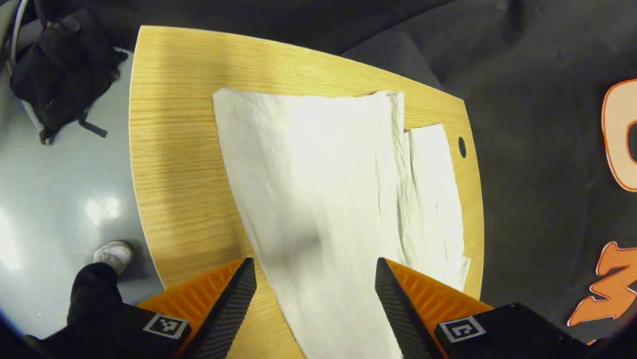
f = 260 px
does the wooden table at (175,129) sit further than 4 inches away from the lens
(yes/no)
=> Yes.
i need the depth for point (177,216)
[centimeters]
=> Approximately 14.3 centimeters.
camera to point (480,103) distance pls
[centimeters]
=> Approximately 56.9 centimeters.
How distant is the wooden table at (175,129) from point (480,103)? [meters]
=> Approximately 0.720 meters.
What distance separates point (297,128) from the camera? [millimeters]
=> Approximately 205 millimeters.
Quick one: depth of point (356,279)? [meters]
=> Approximately 0.229 meters.
